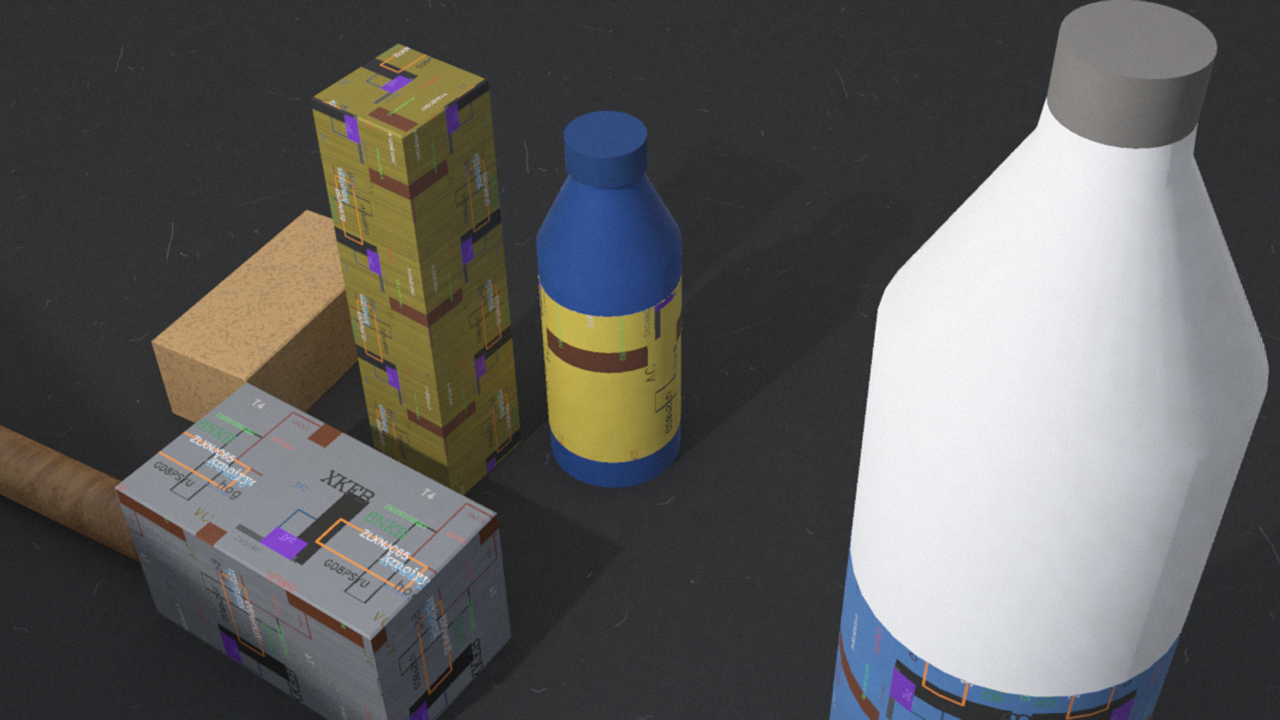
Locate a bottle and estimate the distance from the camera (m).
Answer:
(1055,407), 0.323 m

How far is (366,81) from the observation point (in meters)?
0.54

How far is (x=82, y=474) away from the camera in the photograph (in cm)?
61.6

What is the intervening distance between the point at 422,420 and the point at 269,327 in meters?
0.09

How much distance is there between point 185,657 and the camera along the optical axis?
0.58 metres

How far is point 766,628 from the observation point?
58.7cm

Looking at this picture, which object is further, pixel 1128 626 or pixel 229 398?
pixel 229 398

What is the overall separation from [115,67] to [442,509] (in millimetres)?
476

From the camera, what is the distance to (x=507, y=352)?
0.62 meters

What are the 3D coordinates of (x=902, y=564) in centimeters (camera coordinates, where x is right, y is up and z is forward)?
(6.3, -4.9, 37.3)

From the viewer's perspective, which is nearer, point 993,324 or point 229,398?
point 993,324

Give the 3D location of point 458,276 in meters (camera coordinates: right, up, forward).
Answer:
(-0.067, 0.031, 0.573)

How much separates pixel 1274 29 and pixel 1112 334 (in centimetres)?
67.5

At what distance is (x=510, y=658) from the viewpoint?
578mm

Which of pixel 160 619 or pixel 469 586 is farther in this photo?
pixel 160 619

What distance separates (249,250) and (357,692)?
30.3 cm

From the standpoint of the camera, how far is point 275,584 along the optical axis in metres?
0.52

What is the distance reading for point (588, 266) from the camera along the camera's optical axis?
568 millimetres
